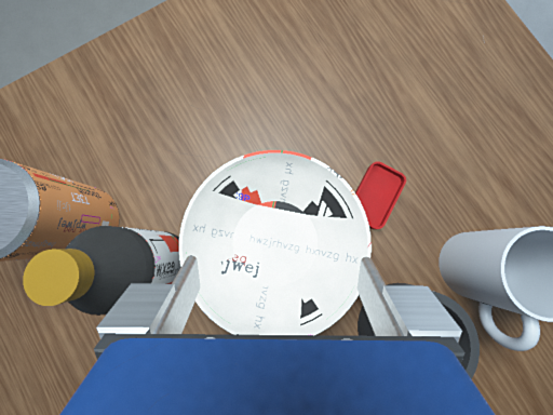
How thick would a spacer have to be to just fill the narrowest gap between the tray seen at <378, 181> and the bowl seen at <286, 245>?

about 2.4cm

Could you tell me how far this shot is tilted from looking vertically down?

about 7 degrees

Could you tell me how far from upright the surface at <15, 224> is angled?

about 90 degrees

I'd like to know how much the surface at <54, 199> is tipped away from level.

about 90 degrees

